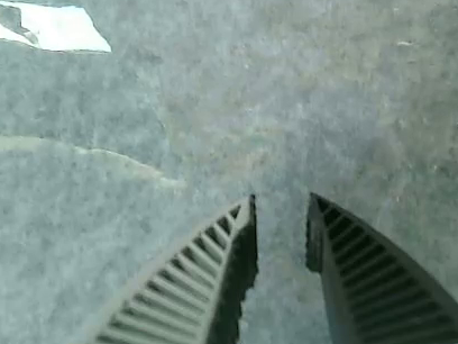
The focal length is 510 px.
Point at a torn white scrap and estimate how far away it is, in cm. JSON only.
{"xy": [25, 20], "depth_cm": 17.5}
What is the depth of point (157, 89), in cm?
16.7
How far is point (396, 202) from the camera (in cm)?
15.6
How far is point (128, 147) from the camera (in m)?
0.16
